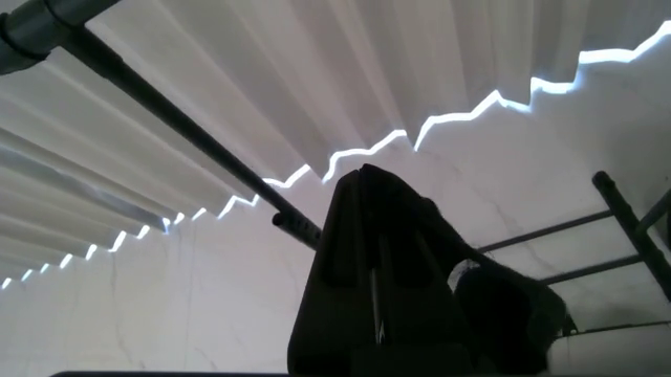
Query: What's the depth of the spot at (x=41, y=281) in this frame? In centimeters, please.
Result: 190.7 centimeters
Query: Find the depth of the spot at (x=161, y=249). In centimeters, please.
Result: 165.4 centimeters
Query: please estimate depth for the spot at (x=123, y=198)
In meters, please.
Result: 1.526 meters
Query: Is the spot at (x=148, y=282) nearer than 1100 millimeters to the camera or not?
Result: no
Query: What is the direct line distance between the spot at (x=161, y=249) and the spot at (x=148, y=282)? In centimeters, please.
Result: 16.0 centimeters
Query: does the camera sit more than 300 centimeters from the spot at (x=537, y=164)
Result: no
